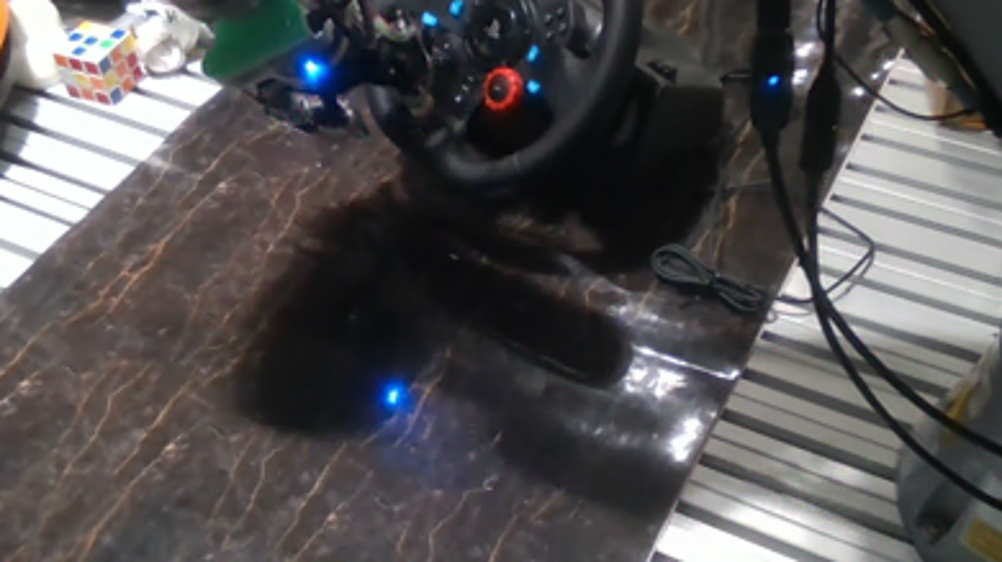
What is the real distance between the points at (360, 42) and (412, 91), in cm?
9.5
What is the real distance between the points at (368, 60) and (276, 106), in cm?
8.5
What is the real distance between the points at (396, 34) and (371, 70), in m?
0.038
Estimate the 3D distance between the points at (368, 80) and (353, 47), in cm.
5.2
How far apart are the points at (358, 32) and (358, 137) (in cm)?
13.8
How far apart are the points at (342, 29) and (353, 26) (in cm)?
1.8
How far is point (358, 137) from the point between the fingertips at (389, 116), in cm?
3.2
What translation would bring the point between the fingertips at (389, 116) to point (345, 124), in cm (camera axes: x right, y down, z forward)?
-3.3, 1.1, -2.7
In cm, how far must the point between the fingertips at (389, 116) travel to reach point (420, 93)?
4.4
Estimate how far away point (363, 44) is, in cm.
90.6
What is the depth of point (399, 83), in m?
0.959
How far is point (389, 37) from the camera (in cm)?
91.5
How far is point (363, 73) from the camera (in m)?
0.923
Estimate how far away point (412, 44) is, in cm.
91.8
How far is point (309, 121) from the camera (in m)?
0.974
